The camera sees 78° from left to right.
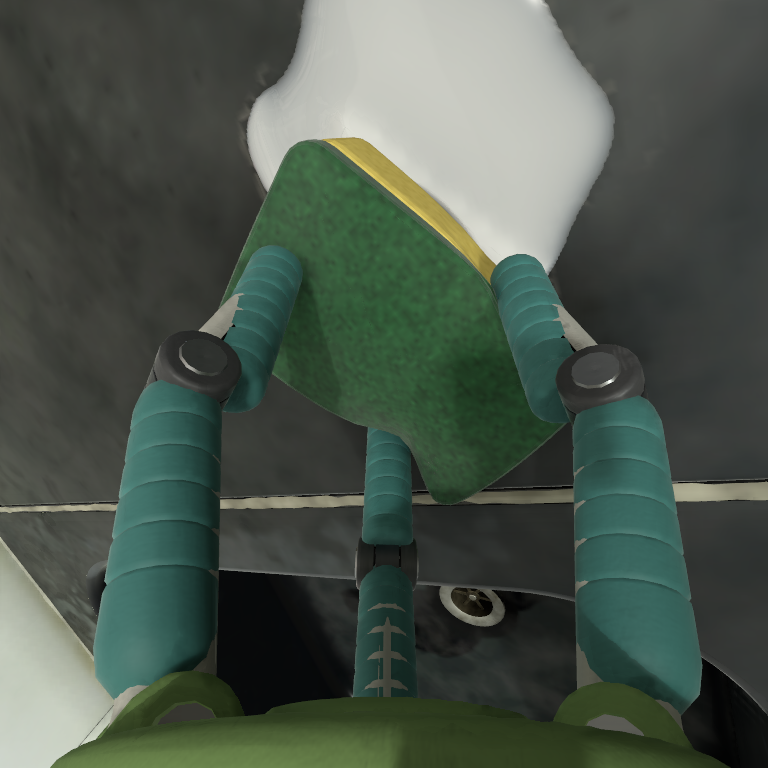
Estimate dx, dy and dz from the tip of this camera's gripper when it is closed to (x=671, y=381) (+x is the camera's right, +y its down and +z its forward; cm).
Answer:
(7.8, 0.9, 0.3)

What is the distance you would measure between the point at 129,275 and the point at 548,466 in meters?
0.181

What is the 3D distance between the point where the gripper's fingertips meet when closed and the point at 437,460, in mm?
35

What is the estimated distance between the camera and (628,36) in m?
0.104

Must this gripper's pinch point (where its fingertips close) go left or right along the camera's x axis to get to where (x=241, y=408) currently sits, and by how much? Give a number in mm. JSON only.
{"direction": "left", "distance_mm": 30}

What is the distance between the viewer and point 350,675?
0.624 meters

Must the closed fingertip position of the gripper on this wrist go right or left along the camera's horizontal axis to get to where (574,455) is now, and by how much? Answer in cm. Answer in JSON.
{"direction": "right", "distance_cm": 2.9}

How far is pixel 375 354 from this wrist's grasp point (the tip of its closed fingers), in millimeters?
5

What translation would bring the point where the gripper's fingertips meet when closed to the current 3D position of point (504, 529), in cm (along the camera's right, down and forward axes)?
(4.3, 6.5, 5.1)

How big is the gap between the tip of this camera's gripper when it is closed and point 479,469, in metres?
0.041

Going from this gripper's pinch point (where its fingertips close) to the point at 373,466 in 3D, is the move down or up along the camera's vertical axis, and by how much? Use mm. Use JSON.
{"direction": "down", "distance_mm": 34}

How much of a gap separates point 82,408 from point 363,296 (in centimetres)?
21.2

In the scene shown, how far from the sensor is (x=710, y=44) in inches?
3.91

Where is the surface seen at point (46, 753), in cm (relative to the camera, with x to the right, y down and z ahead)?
(-28.8, 31.5, 40.5)

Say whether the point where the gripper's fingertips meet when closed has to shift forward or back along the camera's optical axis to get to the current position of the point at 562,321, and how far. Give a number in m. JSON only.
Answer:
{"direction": "back", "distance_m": 0.032}

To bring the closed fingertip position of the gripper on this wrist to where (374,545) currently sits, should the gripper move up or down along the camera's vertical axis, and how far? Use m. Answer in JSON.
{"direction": "down", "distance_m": 0.053}

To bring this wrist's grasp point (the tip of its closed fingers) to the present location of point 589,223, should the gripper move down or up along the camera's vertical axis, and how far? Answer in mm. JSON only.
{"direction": "up", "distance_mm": 32}

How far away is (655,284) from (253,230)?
0.348 feet

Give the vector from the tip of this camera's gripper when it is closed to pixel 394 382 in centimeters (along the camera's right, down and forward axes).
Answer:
(0.0, 0.9, 0.1)

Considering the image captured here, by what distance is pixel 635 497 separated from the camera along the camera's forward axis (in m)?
0.066
